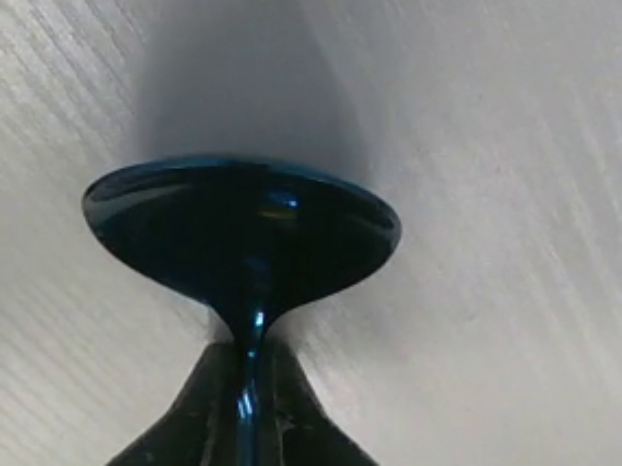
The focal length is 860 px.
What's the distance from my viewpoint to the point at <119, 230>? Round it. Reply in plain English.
The depth is 12 cm.

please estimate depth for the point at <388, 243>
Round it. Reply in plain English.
The camera is 12 cm from the point at <388, 243>.

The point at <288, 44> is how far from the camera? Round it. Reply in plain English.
Around 10 cm.

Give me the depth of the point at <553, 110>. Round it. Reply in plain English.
Roughly 11 cm.

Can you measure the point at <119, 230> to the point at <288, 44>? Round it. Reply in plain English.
Close to 4 cm.

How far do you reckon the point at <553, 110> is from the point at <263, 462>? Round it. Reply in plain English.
I get 6 cm.

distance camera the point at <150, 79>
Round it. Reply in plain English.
Looks like 11 cm.

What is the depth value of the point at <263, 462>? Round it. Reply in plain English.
About 9 cm from the camera.

